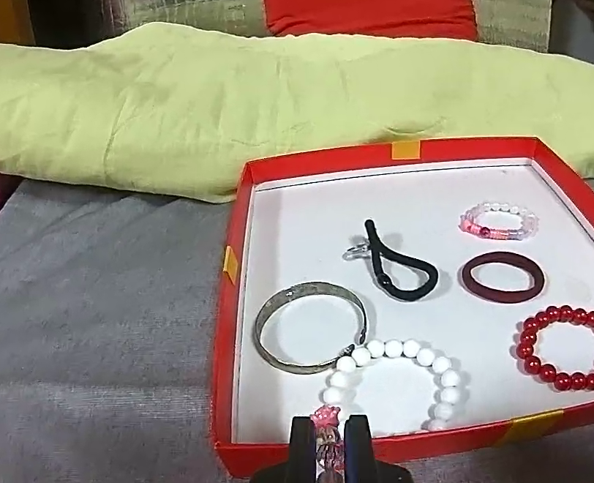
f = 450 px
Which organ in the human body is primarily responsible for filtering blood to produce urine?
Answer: The kidney
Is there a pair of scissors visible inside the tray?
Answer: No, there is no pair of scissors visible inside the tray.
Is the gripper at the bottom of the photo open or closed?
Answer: Mostly closed, with a small gap
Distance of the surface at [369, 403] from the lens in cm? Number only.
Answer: 20
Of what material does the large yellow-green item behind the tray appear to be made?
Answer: It appears to be made of fabric.
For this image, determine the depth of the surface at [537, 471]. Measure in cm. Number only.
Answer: 16
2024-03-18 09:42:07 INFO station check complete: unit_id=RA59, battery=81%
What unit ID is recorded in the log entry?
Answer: The recorded unit ID is RA59.
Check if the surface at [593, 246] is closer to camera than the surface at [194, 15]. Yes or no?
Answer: yes
